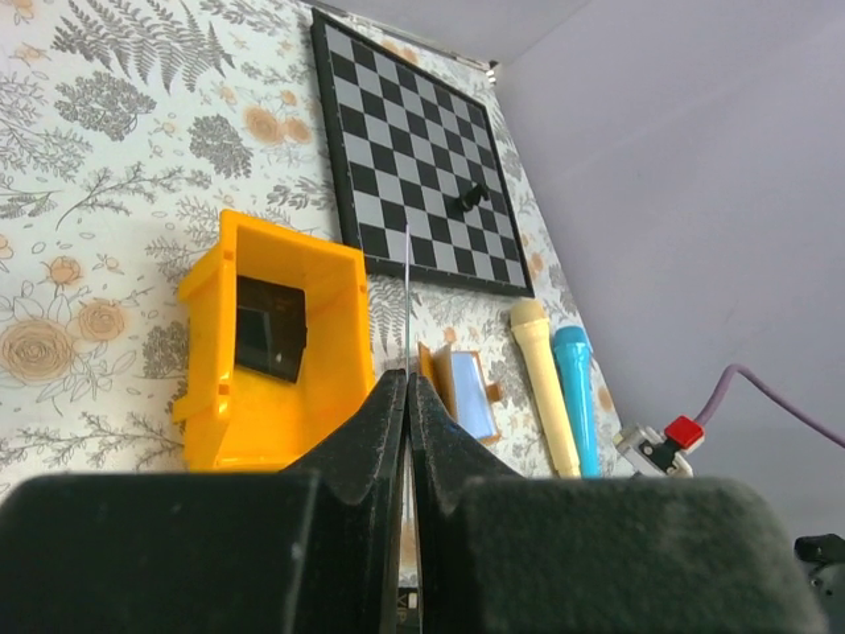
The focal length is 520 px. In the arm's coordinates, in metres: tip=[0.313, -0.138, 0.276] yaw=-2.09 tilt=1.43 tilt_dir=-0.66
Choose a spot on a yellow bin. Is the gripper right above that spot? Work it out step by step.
Yellow bin: pixel (251, 422)
Spot straight below the gripper: (118, 495)
Gap right in the image ≈ 0.077 m
Gap up in the image ≈ 0.063 m
Image right, in the arm's axes = (cos(yaw), sin(yaw)) = (cos(-2.09), sin(-2.09)) = (-0.496, -0.868)
Image up, in the arm's axes = (-sin(yaw), cos(yaw)) = (0.868, -0.496)
Move = gap right × image right + gap up × image up = 0.077 × (-0.496, -0.868) + 0.063 × (0.868, -0.496) = (0.016, -0.098) m
Target = tip + move = (0.313, -0.138) + (0.016, -0.098) = (0.329, -0.236) m
Distance to move = √(0.016² + (-0.098)²) = 0.099 m
Lined up (within 0.02 m)? 0.099 ≥ 0.02, so no
